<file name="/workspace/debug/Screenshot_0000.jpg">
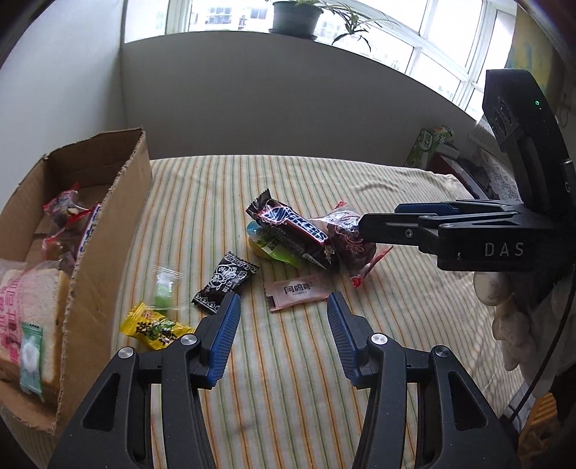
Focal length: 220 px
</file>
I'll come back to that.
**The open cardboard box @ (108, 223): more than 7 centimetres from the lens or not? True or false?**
True.

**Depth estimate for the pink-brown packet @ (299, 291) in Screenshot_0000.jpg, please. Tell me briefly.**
About 16.1 centimetres from the camera.

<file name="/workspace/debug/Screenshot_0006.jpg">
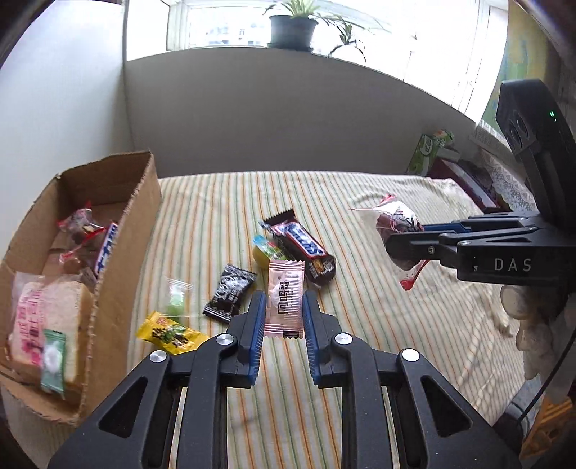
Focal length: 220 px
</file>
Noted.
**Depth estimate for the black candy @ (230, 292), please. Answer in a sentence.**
I'd estimate 16.6 centimetres.

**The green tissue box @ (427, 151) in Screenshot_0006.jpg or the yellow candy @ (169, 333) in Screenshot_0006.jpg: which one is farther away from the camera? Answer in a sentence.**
The more distant is the green tissue box.

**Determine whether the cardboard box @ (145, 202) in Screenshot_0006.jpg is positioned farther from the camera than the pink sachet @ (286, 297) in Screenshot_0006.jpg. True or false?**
True.

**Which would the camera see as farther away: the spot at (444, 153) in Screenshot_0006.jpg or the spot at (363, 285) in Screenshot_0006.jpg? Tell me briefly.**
Looks like the spot at (444, 153) in Screenshot_0006.jpg.

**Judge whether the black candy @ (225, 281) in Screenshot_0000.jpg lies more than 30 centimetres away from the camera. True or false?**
False.

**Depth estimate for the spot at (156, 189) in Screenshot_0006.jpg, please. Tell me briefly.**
Maybe 21.2 centimetres.

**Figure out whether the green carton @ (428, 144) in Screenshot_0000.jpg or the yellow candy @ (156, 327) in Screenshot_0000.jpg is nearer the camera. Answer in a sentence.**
The nearer one is the yellow candy.

